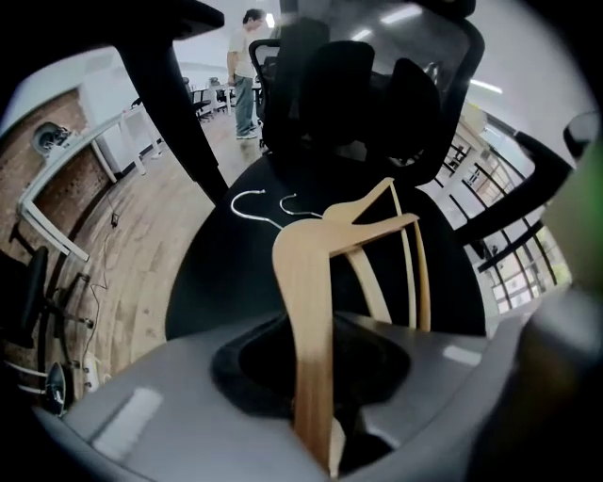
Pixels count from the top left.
Q: Okay, the spot at (216, 316) versus the spot at (268, 219): which one's closer to the camera?
A: The spot at (216, 316).
Q: camera distance: the spot at (214, 127) less than the spot at (244, 161)? Write 1 for yes and 0 for no.
A: 0
Q: Is the spot at (197, 321) less than 10 inches out from the lens? Write 1 for yes and 0 for no.
A: 1
